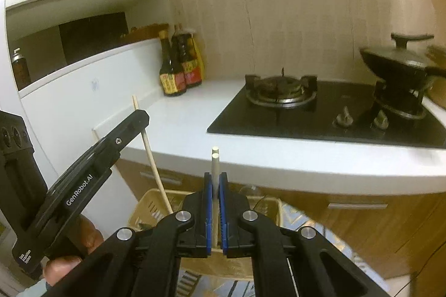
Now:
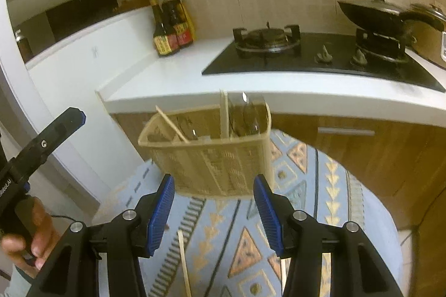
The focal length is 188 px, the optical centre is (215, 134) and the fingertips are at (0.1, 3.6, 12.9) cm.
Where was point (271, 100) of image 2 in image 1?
[282, 179]
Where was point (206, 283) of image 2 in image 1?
out of view
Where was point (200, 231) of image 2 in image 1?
out of view
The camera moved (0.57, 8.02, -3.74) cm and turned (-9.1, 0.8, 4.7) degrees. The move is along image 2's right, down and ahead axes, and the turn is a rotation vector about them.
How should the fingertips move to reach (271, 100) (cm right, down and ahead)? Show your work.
In image 1: (282, 179)
Lens distortion: too large to triangulate
Depth ~ 34.2 cm
Right of the camera ~ 10.8 cm
Down from the camera ~ -6.5 cm
Offset = (right, down, depth) - fingertips = (10.8, -6.5, 34.2) - (0.1, 3.6, 12.9) = (10.7, -10.1, 21.3) cm
If I closed now, would that point be between the fingertips? no
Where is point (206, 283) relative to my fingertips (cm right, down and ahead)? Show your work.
In image 1: out of view, so can't triangulate
Depth ~ 21.0 cm
Right of the camera ~ -1.2 cm
Down from the camera ~ 21.7 cm
Offset = (right, down, depth) - fingertips = (-1.2, 21.7, 21.0) - (0.1, 3.6, 12.9) = (-1.3, 18.1, 8.1) cm
If I closed now, would that point be between the fingertips? no
